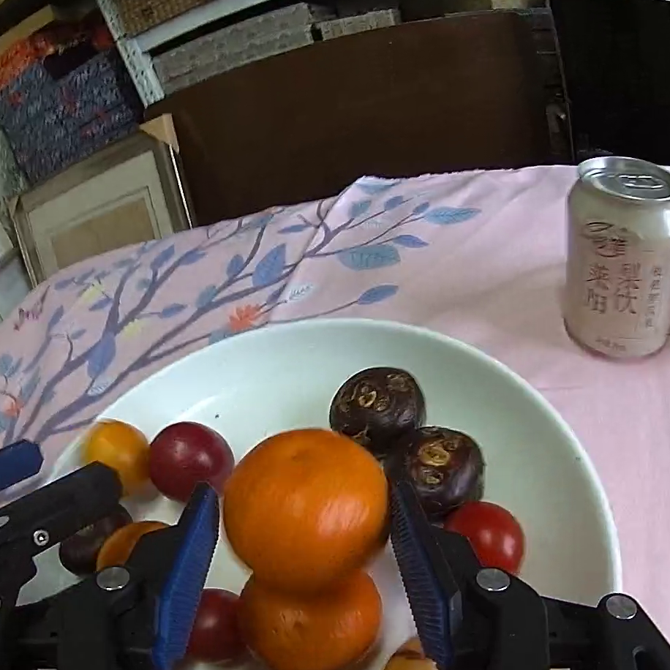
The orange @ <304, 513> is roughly four centimetres across.
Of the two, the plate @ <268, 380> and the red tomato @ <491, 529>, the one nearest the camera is the red tomato.
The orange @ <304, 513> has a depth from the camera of ten centimetres.
